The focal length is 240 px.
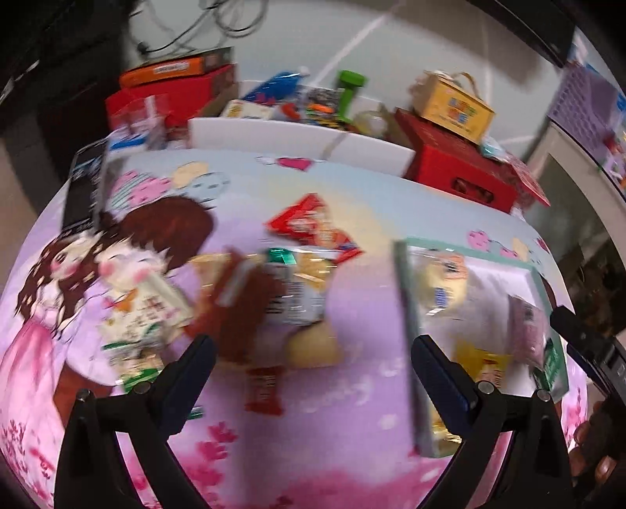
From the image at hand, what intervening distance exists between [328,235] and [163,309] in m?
0.16

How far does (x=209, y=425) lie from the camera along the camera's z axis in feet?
0.48

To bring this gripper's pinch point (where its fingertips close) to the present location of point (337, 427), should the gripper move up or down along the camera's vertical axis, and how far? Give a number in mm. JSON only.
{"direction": "down", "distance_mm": 92}

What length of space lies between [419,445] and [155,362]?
8.97 inches

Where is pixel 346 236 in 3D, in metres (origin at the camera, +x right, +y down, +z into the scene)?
(0.036, -0.035, 0.248)

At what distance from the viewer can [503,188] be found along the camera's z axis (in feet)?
1.43

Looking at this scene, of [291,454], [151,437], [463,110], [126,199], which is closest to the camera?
[151,437]

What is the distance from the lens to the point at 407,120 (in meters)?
0.47

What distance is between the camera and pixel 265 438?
0.495 feet

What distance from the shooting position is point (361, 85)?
0.47 metres

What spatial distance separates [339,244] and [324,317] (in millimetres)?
74

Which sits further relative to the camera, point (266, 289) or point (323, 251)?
point (323, 251)

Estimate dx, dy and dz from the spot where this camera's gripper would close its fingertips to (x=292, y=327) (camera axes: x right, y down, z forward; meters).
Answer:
(-0.016, 0.016, 0.075)

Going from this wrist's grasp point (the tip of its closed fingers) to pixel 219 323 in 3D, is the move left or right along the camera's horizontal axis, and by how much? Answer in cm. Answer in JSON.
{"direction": "left", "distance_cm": 6.0}

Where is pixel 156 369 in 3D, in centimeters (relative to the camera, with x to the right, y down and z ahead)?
(-11.4, 7.3, 13.9)

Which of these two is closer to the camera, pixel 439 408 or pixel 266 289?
pixel 439 408

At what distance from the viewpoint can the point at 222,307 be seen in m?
0.15

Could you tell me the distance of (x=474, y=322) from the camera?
0.776ft

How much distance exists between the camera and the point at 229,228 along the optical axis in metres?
0.25

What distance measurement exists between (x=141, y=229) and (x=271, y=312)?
19.0cm

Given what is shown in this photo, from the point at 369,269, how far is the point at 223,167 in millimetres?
243

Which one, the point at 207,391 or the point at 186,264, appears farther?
the point at 186,264

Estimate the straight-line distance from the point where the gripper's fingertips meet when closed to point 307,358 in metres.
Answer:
0.07

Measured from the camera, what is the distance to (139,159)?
302 millimetres

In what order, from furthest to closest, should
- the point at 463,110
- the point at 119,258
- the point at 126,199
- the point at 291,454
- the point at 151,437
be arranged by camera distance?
1. the point at 463,110
2. the point at 126,199
3. the point at 119,258
4. the point at 291,454
5. the point at 151,437

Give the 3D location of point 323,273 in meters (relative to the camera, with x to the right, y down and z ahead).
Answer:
(0.010, 0.003, 0.199)

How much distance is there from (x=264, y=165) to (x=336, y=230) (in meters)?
0.17
